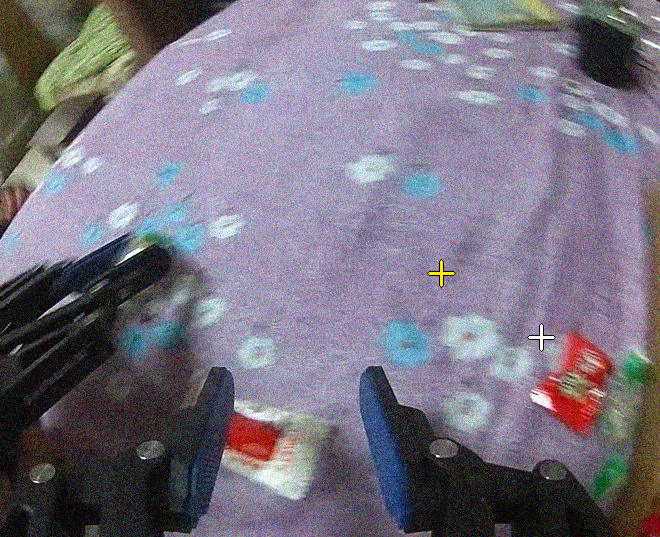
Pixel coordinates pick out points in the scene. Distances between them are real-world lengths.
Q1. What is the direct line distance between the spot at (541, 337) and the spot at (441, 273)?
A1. 6.1cm

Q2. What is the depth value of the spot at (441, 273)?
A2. 18.5cm

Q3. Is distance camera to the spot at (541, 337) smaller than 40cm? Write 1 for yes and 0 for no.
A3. 1

